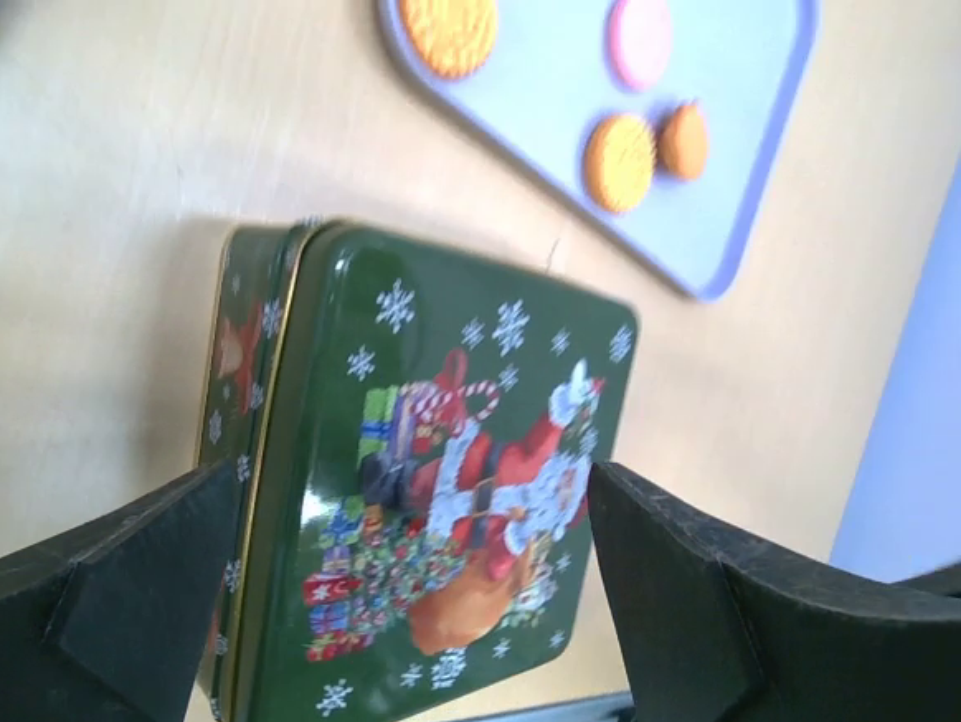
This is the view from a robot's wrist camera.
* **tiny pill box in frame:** N
